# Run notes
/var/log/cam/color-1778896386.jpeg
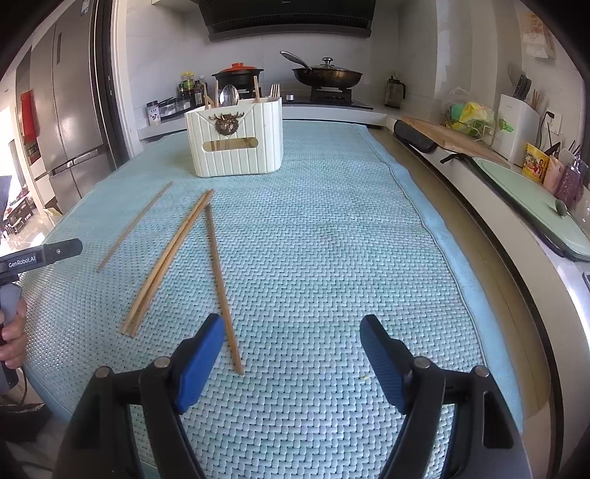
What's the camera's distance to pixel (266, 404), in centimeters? 12.3 centimeters
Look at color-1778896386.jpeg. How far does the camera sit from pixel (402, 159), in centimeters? 44.5 centimeters
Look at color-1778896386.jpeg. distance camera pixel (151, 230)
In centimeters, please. 26.6 centimeters
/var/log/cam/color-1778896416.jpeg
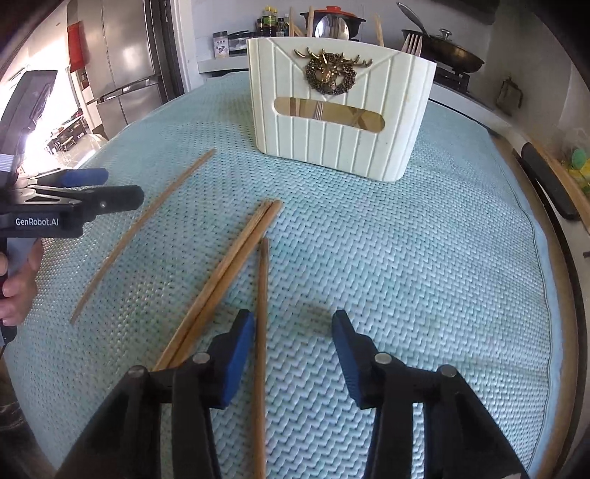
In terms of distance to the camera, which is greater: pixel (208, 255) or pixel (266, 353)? Pixel (208, 255)
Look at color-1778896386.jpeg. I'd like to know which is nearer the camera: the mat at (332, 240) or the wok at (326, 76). The mat
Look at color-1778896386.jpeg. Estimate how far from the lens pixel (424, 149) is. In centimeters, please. 40.3 centimeters
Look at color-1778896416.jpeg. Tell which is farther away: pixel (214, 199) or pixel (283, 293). Pixel (214, 199)
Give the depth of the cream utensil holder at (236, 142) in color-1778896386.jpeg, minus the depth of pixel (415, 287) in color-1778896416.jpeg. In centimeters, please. 19.4 centimeters
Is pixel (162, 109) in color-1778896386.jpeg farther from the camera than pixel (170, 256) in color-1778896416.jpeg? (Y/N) Y
